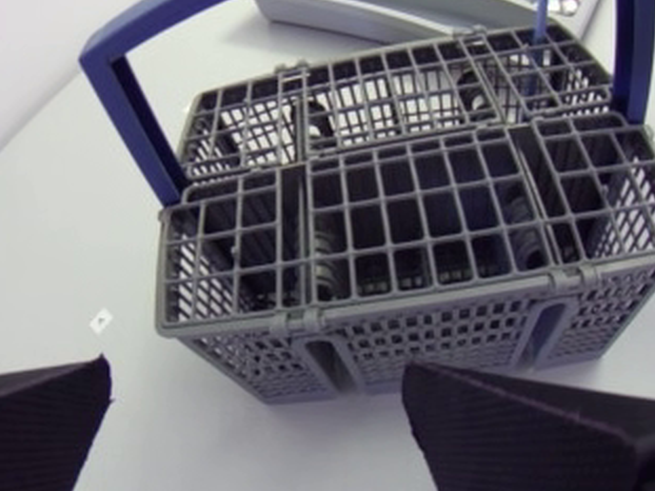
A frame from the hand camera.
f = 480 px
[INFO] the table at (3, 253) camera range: 40.8 cm
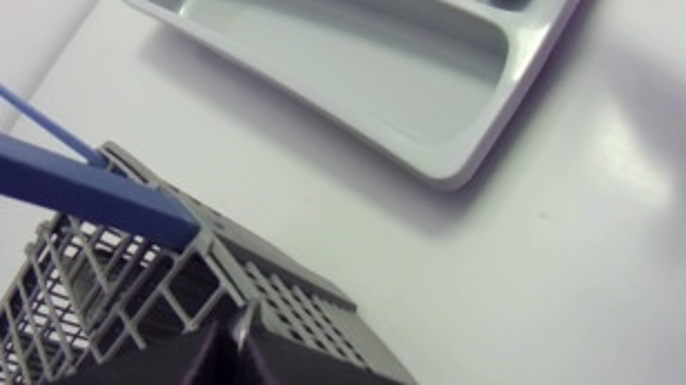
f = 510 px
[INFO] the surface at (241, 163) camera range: 32.5 cm
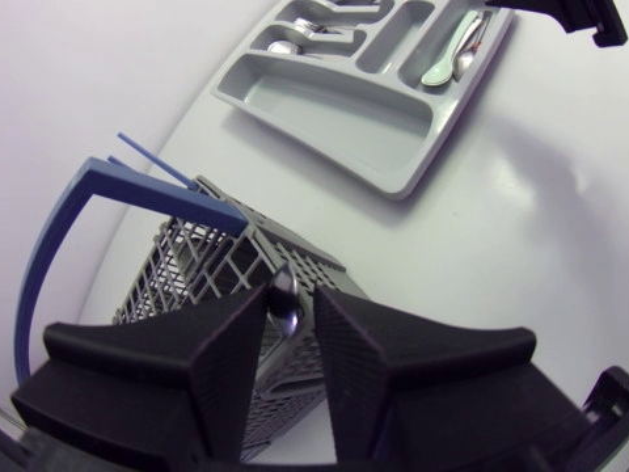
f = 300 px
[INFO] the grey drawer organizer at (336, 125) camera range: 30.7 cm
